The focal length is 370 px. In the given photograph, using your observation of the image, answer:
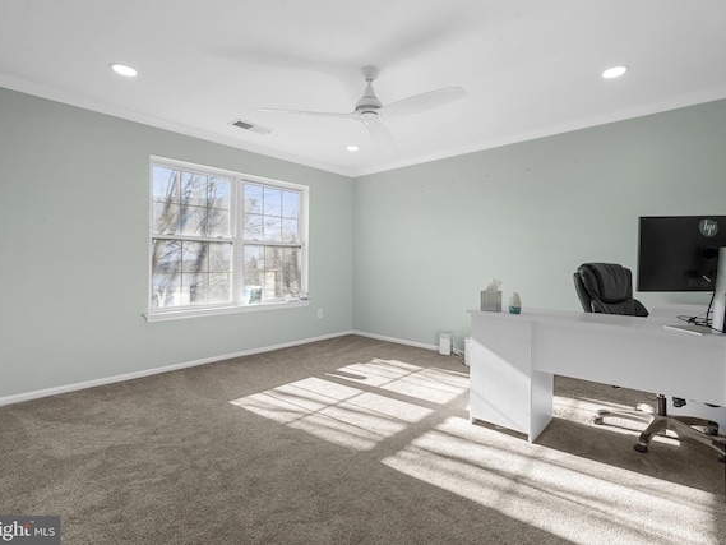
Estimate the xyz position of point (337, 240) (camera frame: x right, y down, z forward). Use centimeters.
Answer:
(-37, -49, 569)

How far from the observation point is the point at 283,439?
2.47m

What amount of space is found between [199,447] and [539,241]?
144 inches

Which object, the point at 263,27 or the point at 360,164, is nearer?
the point at 263,27

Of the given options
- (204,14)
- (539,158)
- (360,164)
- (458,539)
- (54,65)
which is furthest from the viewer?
(360,164)

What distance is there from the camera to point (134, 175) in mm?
3779

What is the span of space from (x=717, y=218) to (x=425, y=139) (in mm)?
3024

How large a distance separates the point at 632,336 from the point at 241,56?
3.06 m

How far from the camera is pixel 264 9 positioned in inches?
85.4

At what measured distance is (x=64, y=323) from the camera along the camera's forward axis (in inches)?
134

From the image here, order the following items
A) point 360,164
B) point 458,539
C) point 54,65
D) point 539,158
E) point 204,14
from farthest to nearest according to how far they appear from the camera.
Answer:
point 360,164 > point 539,158 > point 54,65 > point 204,14 > point 458,539

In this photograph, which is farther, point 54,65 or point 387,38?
point 54,65

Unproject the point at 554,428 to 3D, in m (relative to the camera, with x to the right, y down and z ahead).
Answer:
(1.36, 1.10, 2.57)

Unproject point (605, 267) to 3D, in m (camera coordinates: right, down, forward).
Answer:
(1.80, -0.04, 2.67)

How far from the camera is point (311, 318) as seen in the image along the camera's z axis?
5362 mm

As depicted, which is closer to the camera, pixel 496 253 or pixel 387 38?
pixel 387 38

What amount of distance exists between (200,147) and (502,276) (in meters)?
3.70

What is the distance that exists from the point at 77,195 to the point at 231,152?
1.62 m

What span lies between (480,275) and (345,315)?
7.44ft

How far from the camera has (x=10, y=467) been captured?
2170 millimetres

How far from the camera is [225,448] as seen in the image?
2355mm

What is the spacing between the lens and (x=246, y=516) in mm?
1721

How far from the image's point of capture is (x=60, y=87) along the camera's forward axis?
3.26m
